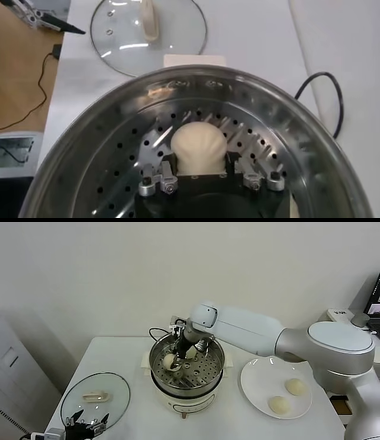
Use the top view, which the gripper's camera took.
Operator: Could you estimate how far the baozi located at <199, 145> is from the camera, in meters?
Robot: 0.223 meters
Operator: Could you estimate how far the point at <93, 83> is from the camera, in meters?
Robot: 0.429 meters
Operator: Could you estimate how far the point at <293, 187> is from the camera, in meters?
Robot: 0.234 meters
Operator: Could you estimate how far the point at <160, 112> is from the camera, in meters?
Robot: 0.262 meters
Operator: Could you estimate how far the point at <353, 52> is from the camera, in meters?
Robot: 0.499 meters
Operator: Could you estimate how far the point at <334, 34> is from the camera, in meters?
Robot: 0.511 meters
